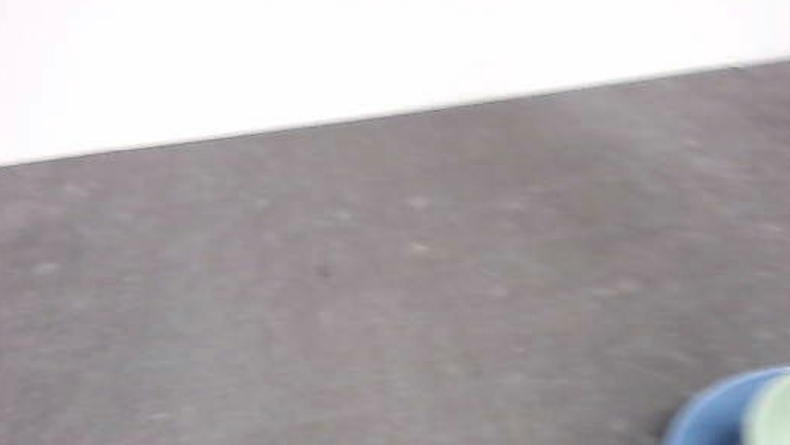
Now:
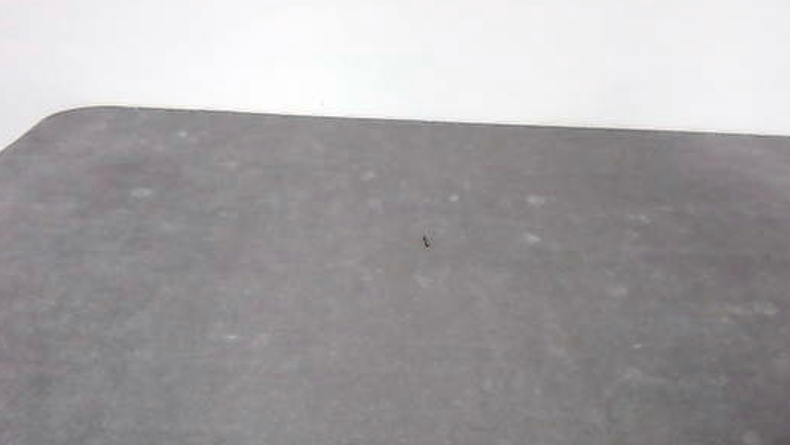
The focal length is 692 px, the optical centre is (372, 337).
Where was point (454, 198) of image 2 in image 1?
[343, 214]
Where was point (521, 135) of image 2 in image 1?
[399, 126]
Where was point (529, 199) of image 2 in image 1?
[413, 202]
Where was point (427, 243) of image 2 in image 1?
[324, 274]
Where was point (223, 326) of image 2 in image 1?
[150, 406]
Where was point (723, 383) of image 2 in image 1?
[592, 371]
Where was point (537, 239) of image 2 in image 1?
[423, 248]
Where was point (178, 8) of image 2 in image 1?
[37, 63]
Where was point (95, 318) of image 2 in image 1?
[29, 424]
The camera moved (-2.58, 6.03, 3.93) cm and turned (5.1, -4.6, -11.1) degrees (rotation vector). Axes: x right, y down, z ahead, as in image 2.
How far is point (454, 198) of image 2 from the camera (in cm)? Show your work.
In image 1: (343, 214)
Lens distortion: small
Without the rotation = (343, 214) rotated by (-5.1, 4.6, 11.1) degrees = (416, 278)
Shift in y = 278 - 198 = 80 px
Pixels from centre = 278 - 337 = -59 px
Depth = (focal length × move down - pixels from centre × move ahead) / shift = (692 × 6.03 - (-59) × 3.93) / 80 = (4172.76 - (-231.87)) / 80 = 4404.63 / 80 = 55.1 cm
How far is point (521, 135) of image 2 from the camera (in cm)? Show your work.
In image 1: (399, 126)
Lens distortion: small
Without the rotation = (399, 126) rotated by (-5.1, 4.6, 11.1) degrees = (487, 204)
Shift in y = 204 - 135 = 69 px
Pixels from centre = 204 - 337 = -133 px
Depth = (focal length × move down - pixels from centre × move ahead) / shift = (692 × 6.03 - (-133) × 3.93) / 69 = (4172.76 - (-522.69)) / 69 = 4695.45 / 69 = 68.0 cm
